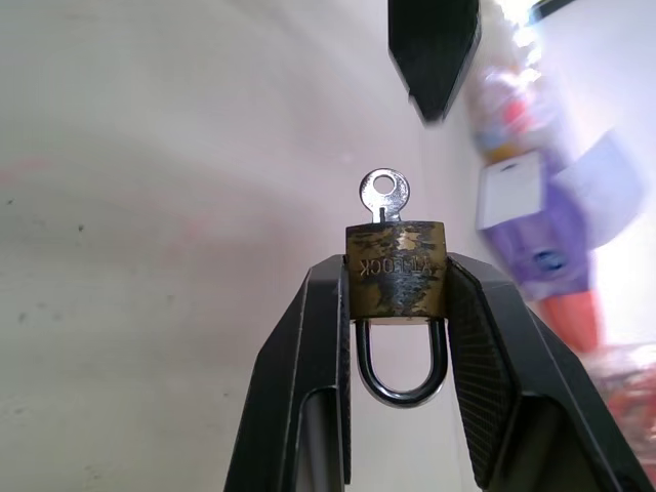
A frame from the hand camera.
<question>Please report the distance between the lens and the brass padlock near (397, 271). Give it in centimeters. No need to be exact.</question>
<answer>It's about 9 centimeters away.</answer>
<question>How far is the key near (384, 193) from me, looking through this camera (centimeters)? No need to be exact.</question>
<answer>Its depth is about 10 centimeters.</answer>
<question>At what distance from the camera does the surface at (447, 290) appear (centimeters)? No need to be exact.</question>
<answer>I'd estimate 9 centimeters.</answer>
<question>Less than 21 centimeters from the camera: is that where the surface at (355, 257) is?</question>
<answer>yes</answer>
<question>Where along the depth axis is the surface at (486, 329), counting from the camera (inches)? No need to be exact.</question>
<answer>It's roughly 3 inches from the lens.</answer>
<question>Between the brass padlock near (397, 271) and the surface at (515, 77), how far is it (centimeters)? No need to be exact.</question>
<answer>Straight line: 39 centimeters.</answer>
